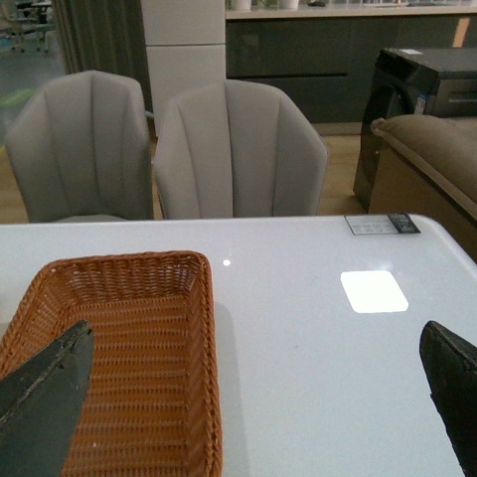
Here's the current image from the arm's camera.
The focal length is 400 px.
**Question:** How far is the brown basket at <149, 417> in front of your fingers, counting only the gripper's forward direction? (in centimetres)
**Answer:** 19.7 centimetres

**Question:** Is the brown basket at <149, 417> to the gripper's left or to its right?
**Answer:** left

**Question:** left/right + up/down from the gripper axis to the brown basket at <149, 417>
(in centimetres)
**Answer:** 8.9 centimetres to the left and 30.6 centimetres down

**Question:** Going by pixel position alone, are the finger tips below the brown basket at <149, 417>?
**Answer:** no

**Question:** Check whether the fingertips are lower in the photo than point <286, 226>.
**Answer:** yes

